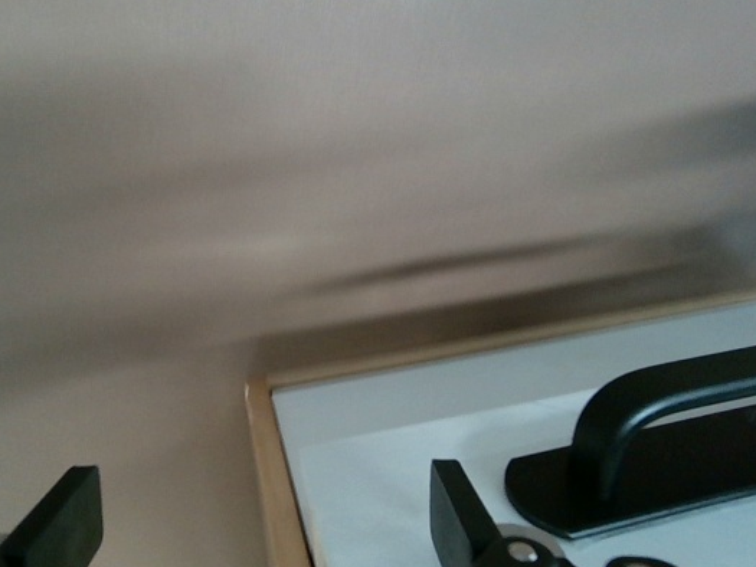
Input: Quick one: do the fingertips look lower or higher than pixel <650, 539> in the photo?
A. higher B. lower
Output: A.
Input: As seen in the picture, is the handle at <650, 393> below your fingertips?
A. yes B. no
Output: B.
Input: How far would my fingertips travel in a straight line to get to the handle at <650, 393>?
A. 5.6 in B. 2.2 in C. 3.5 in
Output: A.
